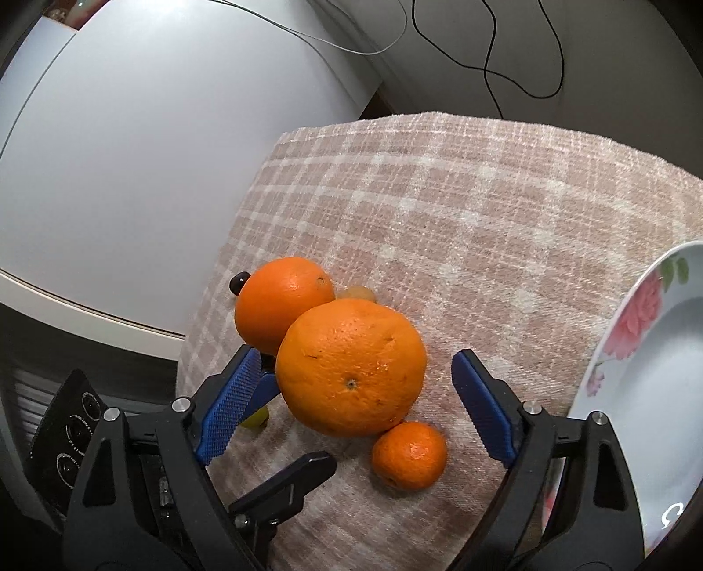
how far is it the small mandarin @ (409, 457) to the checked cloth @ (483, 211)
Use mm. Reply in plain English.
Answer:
The checked cloth @ (483, 211) lies at a distance from the small mandarin @ (409, 457) of about 145 mm.
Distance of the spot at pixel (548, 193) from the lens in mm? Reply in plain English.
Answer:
In camera coordinates, the spot at pixel (548, 193) has a depth of 130 mm.
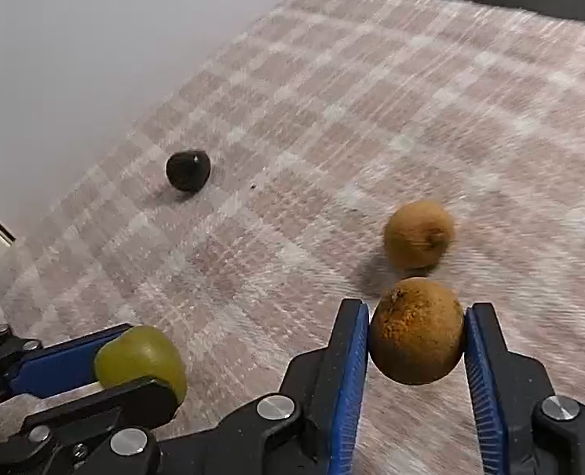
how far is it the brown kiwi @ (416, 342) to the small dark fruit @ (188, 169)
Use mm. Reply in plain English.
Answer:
The small dark fruit @ (188, 169) lies at a distance from the brown kiwi @ (416, 342) of about 184 mm.
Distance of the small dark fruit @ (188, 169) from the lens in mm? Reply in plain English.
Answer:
In camera coordinates, the small dark fruit @ (188, 169) has a depth of 261 mm.
